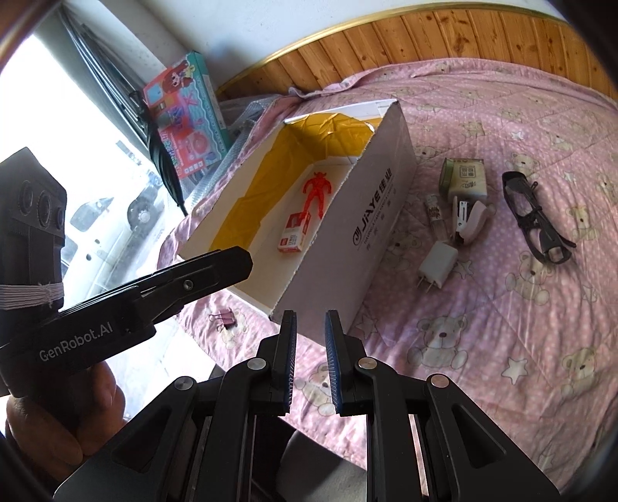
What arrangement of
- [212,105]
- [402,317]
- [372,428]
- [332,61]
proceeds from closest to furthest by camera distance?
[372,428], [402,317], [332,61], [212,105]

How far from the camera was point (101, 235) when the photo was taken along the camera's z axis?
315.3 cm

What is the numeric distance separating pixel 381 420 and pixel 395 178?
0.269m

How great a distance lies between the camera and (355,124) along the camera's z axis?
32.4 centimetres

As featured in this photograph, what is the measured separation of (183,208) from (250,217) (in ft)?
1.461

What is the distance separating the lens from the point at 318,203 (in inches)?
15.43

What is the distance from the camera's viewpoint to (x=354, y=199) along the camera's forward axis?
21.0 cm

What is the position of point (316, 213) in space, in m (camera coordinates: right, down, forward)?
(0.017, -0.069, 0.382)

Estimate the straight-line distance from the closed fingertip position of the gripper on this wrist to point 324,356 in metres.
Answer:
0.142

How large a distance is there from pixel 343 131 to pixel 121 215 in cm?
472.4

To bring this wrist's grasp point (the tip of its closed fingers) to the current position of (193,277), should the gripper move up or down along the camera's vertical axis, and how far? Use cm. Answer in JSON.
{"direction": "up", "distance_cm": 2.7}

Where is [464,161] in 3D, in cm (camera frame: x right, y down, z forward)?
(21.9, -13.1, 25.8)

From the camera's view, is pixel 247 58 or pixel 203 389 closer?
pixel 203 389

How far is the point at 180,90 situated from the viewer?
2.134 ft

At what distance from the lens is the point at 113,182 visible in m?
3.162

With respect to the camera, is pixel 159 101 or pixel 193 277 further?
pixel 159 101

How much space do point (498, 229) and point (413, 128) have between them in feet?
0.896

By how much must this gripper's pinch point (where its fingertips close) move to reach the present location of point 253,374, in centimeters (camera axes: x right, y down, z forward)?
(-1.9, 0.3, -5.7)

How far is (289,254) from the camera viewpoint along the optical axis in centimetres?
36.6

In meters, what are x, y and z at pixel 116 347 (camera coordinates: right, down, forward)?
(-0.056, 0.027, 0.050)

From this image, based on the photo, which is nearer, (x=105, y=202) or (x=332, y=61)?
(x=332, y=61)

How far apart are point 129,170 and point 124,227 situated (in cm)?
108.1

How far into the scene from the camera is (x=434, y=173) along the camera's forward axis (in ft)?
1.000

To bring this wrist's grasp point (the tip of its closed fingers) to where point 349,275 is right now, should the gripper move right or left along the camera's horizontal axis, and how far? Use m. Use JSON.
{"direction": "right", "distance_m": 0.041}

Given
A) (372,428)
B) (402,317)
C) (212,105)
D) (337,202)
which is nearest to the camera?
(372,428)

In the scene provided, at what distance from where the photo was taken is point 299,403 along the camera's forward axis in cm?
23.0

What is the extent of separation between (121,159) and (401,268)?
192.80 inches
